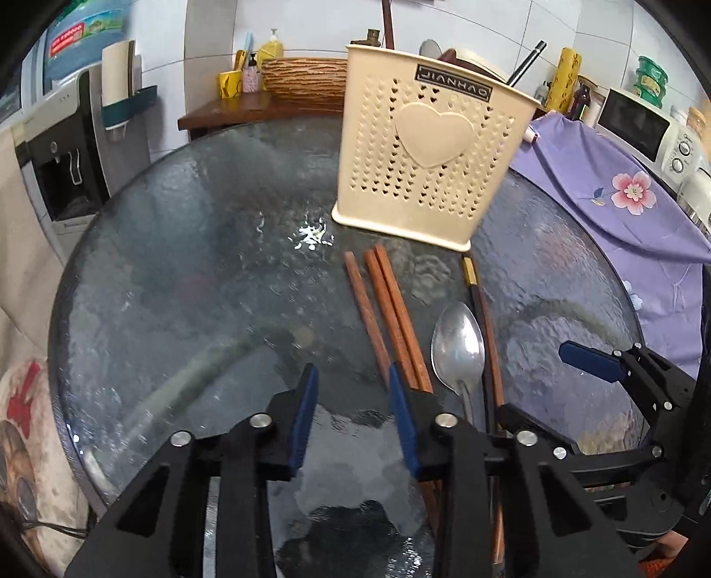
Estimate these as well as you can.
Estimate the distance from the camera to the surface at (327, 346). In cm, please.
16.3
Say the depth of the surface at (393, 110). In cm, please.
15.5
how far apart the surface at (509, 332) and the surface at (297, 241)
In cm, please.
18.8
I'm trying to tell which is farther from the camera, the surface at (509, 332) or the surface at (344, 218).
surface at (344, 218)
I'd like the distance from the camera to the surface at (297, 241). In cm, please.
22.1
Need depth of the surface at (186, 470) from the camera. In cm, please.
5.2
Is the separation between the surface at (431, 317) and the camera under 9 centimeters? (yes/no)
no
